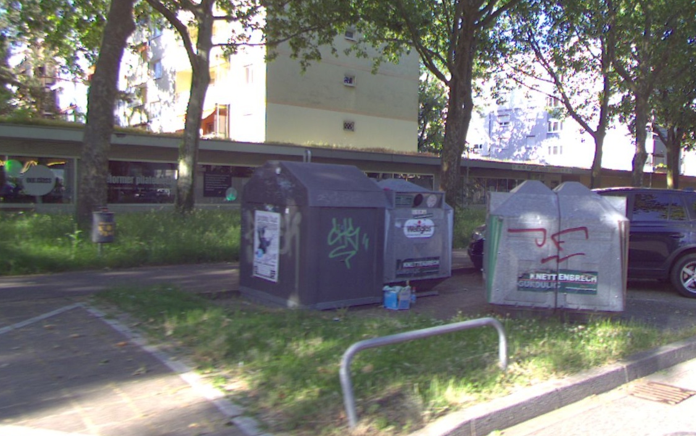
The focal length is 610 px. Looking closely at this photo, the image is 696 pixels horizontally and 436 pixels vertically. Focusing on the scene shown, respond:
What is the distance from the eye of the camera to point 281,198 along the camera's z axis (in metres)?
7.57

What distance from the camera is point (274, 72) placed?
34077mm

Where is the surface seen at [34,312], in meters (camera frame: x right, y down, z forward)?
(-3.28, 0.95, 6.62)

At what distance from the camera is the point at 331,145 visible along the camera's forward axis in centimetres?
3191

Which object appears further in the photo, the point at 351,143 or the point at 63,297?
the point at 351,143

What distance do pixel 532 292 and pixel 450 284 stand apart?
294 centimetres

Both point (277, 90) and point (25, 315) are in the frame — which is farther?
point (277, 90)

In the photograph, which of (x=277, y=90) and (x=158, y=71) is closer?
(x=277, y=90)

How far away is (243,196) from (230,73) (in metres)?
29.8

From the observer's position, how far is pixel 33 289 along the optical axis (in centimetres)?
781

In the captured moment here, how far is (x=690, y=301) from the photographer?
861cm

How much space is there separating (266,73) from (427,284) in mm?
26950

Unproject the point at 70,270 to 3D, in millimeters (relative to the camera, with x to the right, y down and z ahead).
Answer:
(-4120, 748, 9357)

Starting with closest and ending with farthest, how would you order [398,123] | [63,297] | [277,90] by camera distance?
[63,297] < [277,90] < [398,123]

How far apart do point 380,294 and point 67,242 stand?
18.3 ft

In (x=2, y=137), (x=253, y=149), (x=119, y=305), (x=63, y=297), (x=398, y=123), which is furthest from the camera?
(x=398, y=123)

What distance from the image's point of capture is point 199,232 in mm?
11654

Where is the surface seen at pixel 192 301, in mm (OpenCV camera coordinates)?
(-1758, 905, 7082)

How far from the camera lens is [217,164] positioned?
35.5 metres

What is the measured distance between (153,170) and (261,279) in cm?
2693

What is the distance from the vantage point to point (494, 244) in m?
6.78

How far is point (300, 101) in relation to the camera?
35.2 metres

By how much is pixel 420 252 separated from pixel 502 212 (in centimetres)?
202
